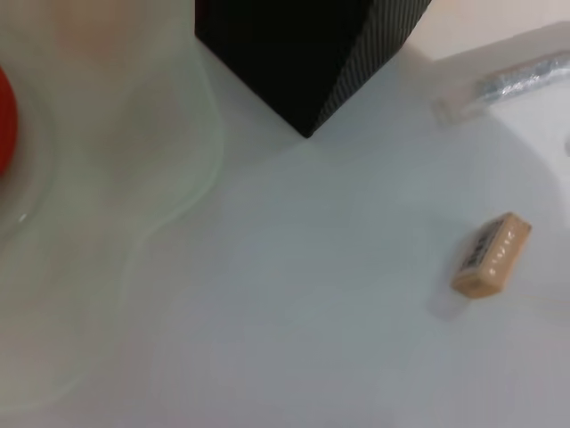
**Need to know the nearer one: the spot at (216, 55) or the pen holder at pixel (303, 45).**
The pen holder at pixel (303, 45).

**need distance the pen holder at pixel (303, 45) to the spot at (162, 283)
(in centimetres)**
About 10.3 cm.

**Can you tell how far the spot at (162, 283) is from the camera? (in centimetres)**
About 21.1 cm.

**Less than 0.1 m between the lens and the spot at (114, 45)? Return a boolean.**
False

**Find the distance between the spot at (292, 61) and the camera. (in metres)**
About 0.204 m.

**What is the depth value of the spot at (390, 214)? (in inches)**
About 9.2 in.

